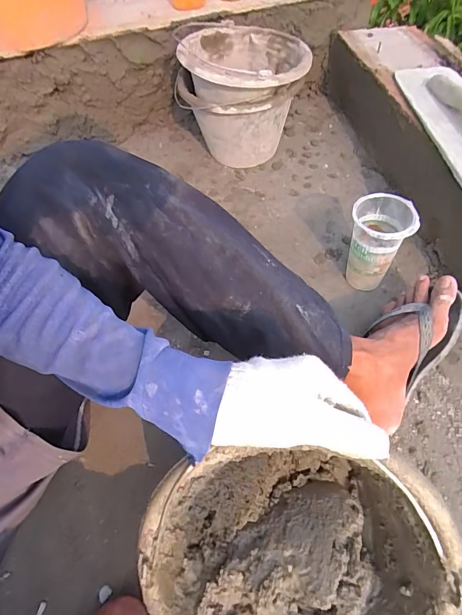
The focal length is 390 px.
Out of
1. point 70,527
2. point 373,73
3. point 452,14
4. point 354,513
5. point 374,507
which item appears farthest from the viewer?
point 452,14

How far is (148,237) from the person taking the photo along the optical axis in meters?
0.413

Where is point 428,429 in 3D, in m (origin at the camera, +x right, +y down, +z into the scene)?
(0.276, 0.170, 0.544)

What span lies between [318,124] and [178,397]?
34.23 inches

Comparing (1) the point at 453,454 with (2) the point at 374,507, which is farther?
(1) the point at 453,454

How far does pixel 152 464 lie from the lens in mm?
546

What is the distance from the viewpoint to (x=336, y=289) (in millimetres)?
694

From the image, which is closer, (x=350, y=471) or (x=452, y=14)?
(x=350, y=471)

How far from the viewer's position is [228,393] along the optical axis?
288mm

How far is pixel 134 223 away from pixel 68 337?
14.8cm

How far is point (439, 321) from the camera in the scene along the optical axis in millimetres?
542

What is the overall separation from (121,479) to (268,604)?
1.066 ft

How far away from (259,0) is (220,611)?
1.038m

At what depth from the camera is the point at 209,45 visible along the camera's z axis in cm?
79.5

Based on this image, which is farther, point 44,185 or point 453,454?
point 453,454

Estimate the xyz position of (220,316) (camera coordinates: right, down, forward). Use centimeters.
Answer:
(-1.3, 1.1, 45.3)

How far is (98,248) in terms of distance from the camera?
40.4 cm

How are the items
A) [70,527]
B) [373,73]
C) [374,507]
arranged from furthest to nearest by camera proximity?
[373,73]
[70,527]
[374,507]

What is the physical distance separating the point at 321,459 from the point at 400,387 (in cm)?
15.0

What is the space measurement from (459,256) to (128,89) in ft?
2.455

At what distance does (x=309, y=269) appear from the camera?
0.719 metres

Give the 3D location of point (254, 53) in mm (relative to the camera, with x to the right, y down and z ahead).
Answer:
(49, -528, 810)

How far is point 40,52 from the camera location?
2.464 ft
